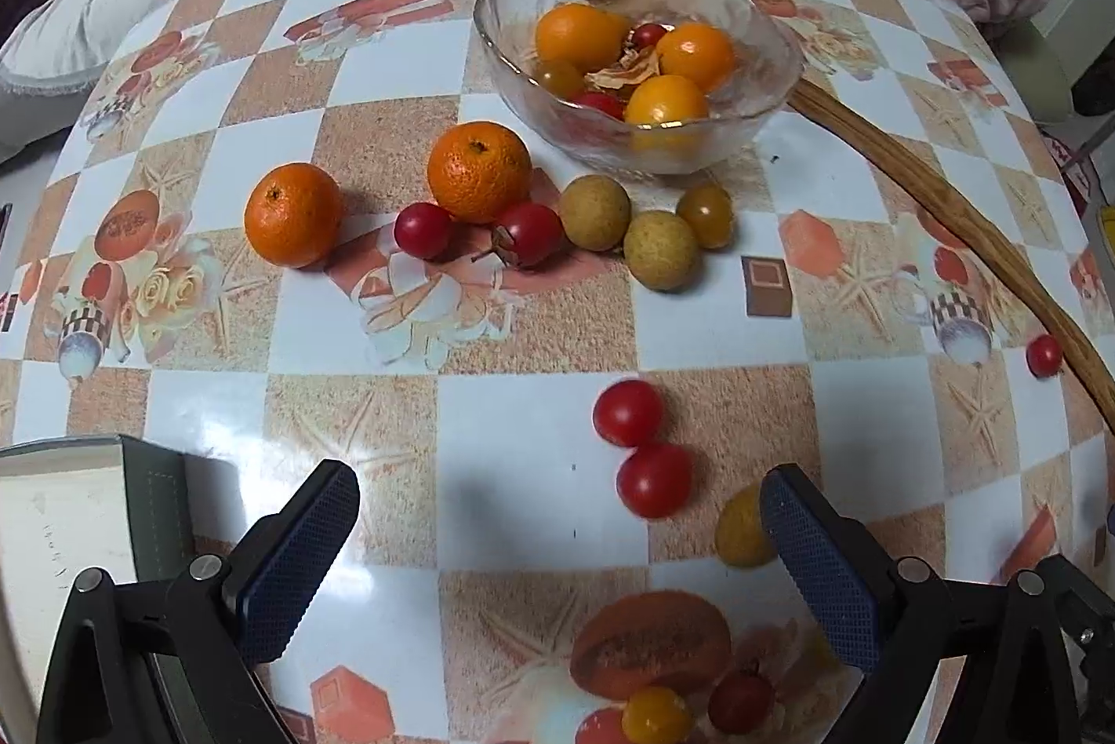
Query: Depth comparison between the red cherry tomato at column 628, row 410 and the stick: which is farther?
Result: the stick
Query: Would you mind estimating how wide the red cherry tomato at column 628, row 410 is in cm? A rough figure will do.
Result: 2 cm
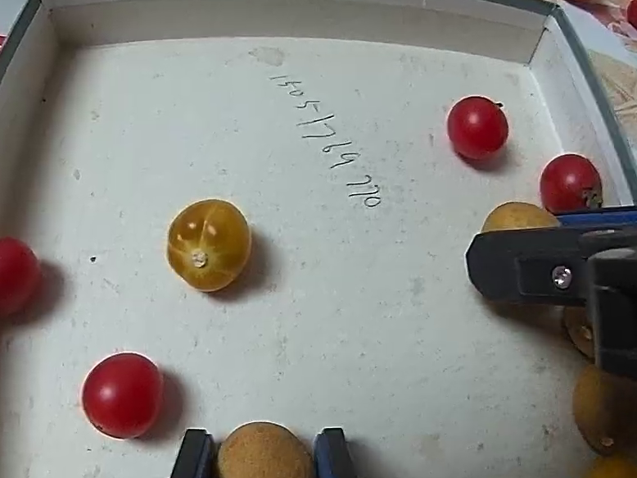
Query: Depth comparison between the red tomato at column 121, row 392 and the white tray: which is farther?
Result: the white tray
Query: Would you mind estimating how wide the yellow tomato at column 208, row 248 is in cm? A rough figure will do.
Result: 2 cm
